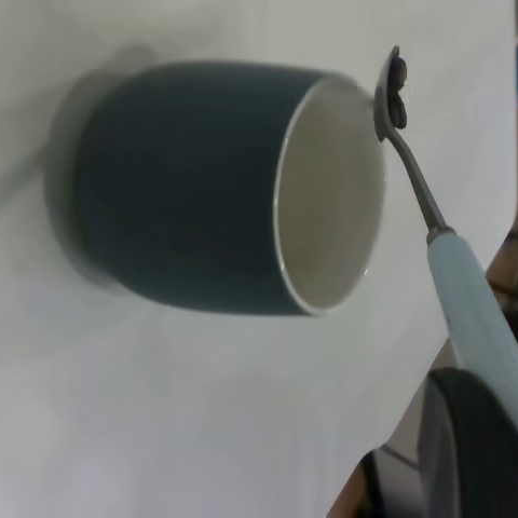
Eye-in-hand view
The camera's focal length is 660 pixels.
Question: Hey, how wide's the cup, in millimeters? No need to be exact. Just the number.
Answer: 116

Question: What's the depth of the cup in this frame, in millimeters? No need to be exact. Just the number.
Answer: 200

